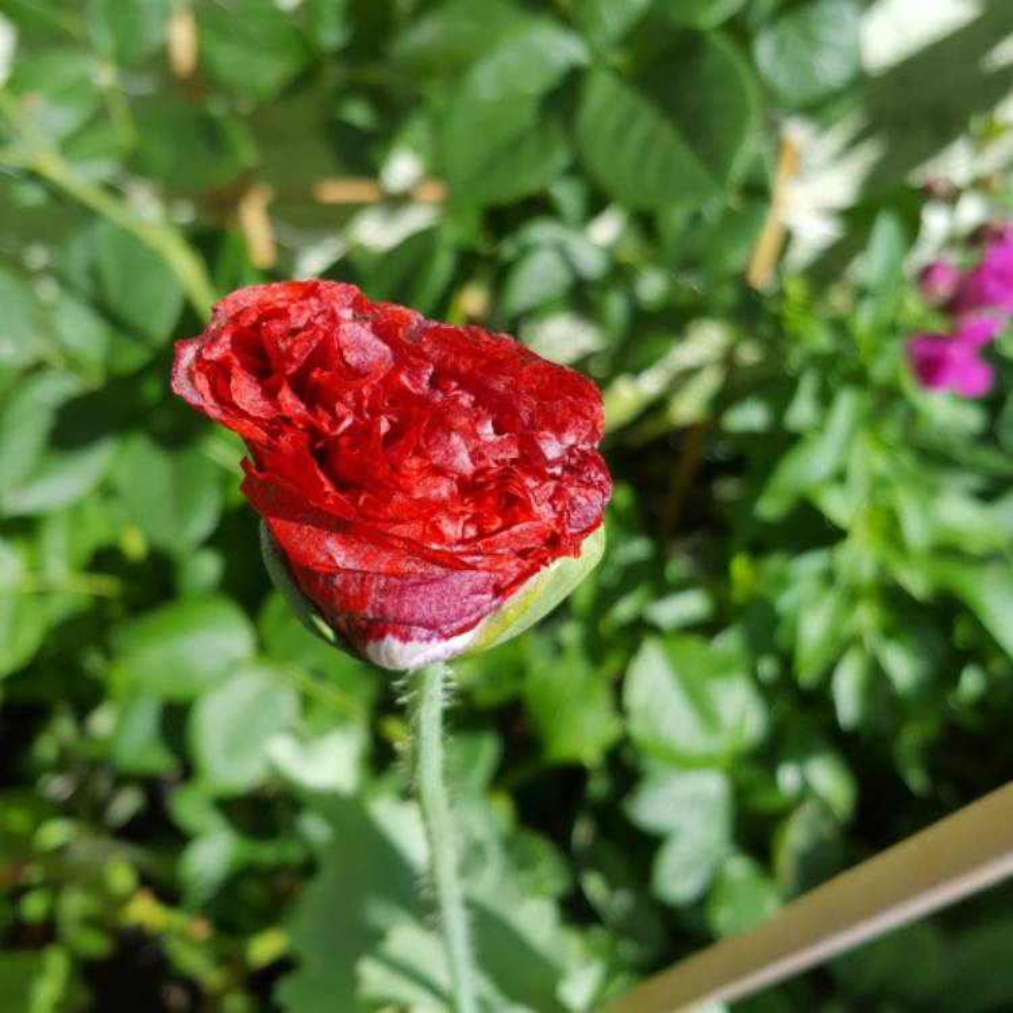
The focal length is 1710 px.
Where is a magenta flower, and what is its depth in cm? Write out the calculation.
Position in the image: (955, 358)
Edges: (915, 373), (1001, 328)
Size in the image = √((1001 - 915)² + (373 - 328)²) = 97 px
Real size ≈ 2.2 cm
Depth = focal length · real size / size in the image = 1710 · 2.2 / 97 = 38.8 cm
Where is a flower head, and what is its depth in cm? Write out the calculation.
Position in the image: (400, 459)
Edges: (210, 326), (574, 573)
Size in the image = √((574 - 210)² + (573 - 326)²) = 440 px
Real size ≈ 5.7 cm
Depth = focal length · real size / size in the image = 1710 · 5.7 / 440 = 22.2 cm
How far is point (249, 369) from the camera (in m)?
0.223
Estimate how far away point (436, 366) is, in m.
0.223
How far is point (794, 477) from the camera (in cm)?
35.3
